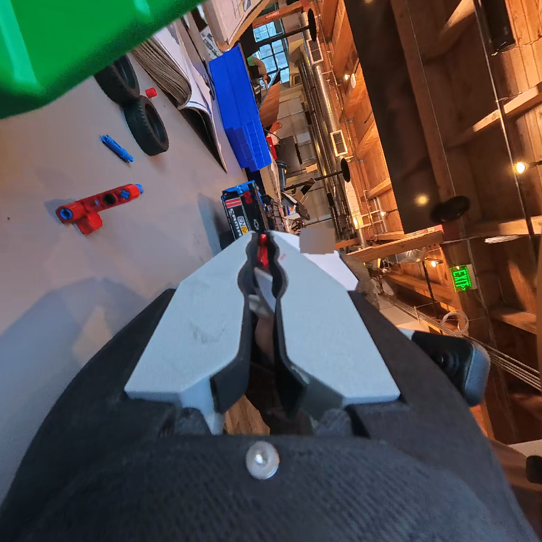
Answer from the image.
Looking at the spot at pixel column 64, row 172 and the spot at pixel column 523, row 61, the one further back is the spot at pixel column 523, row 61.
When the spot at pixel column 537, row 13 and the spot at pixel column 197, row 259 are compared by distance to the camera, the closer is the spot at pixel column 197, row 259.
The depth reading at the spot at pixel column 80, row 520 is 0.04 m.
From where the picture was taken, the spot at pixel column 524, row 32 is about 2.77 m away.
